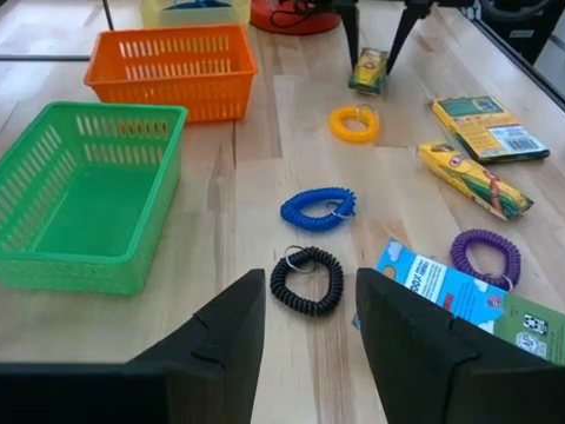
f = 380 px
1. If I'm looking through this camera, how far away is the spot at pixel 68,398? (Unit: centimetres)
Its depth is about 3.5 centimetres.
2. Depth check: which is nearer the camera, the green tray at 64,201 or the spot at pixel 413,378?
That's the spot at pixel 413,378.
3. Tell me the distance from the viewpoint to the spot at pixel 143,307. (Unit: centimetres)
Roughly 24.6 centimetres from the viewpoint.
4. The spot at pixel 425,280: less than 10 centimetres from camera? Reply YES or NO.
NO.
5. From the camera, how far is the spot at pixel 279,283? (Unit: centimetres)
Depth: 25.4 centimetres.
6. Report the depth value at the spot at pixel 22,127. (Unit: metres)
Somewhere near 0.371 metres.
